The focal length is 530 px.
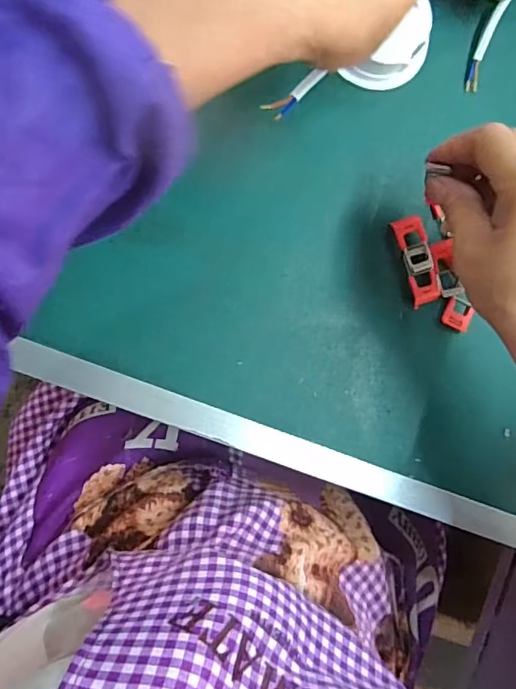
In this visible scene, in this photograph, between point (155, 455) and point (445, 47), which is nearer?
point (445, 47)

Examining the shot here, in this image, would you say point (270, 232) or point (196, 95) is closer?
point (196, 95)

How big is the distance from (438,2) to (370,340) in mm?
232

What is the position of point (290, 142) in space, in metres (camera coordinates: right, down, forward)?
(0.021, -0.132, 0.344)

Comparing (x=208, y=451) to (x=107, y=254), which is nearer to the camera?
(x=107, y=254)

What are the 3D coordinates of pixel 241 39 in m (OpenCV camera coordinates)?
(-0.006, -0.104, 0.179)

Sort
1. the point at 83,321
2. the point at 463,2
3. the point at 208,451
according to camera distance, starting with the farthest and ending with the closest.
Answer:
the point at 208,451
the point at 463,2
the point at 83,321

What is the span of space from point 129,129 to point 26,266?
58mm

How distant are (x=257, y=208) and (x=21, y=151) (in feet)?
0.632

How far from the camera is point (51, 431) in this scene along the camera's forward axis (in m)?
0.452

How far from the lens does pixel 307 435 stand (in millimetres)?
344

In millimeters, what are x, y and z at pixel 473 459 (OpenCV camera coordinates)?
(148, 79, 361)

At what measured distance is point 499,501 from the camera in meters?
0.355

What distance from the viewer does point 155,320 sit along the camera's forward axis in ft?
1.107

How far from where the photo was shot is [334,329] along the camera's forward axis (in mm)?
351

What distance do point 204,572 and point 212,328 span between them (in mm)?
146

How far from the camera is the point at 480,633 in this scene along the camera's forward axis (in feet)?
1.646

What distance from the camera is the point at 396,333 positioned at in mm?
355

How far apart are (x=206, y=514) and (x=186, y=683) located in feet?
0.488

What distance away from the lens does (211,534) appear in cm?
34.8

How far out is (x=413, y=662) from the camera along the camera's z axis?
43.0 centimetres

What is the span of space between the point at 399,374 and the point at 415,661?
0.833 feet

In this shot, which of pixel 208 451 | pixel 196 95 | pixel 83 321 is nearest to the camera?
pixel 196 95
